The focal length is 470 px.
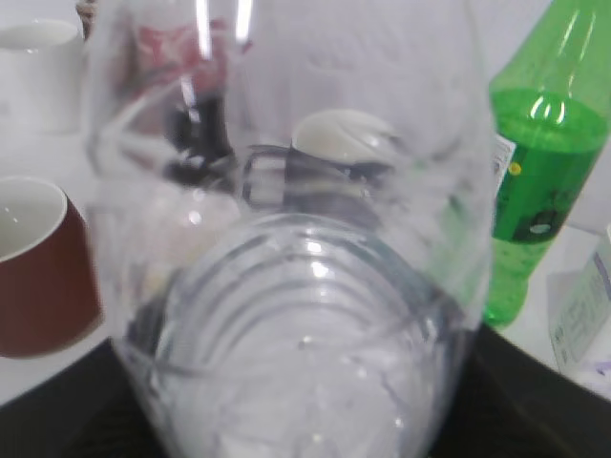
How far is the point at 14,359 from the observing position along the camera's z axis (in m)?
0.297

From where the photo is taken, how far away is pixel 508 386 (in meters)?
0.072

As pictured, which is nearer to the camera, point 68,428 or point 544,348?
point 68,428

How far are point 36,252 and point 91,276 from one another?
0.044 meters

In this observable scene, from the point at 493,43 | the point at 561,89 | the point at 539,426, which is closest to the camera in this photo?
the point at 539,426

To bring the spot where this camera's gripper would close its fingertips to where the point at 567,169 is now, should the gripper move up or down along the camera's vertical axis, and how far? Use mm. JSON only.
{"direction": "up", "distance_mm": 46}

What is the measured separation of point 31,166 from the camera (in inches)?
17.14

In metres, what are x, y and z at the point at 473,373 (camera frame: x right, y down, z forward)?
(0.027, 0.026, 0.076)

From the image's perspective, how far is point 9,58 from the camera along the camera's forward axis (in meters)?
0.424

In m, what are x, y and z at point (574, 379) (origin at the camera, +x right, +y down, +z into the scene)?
(0.159, 0.100, 0.281)

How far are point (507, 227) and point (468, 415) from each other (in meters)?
0.196

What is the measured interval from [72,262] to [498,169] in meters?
0.246

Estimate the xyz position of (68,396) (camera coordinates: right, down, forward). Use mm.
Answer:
(-35, 27, 70)

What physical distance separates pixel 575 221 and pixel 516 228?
179 mm

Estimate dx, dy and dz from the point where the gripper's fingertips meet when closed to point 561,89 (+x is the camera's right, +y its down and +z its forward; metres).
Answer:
(0.122, -0.084, 0.104)

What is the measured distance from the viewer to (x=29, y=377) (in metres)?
0.288

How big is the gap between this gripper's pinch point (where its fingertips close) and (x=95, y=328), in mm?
243

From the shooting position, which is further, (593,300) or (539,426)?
(593,300)

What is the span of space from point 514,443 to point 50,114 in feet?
1.664

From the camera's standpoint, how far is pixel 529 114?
22.7 cm

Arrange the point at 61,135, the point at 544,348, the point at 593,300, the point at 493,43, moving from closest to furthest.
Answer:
the point at 593,300 < the point at 544,348 < the point at 493,43 < the point at 61,135

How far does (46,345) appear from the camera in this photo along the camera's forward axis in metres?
0.291

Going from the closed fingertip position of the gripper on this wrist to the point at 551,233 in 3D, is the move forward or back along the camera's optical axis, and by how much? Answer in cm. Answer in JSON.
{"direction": "forward", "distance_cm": 13.4}

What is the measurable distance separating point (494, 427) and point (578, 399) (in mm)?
13

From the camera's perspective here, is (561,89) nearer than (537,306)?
Yes

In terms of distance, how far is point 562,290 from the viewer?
13.52 inches

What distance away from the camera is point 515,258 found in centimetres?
26.7
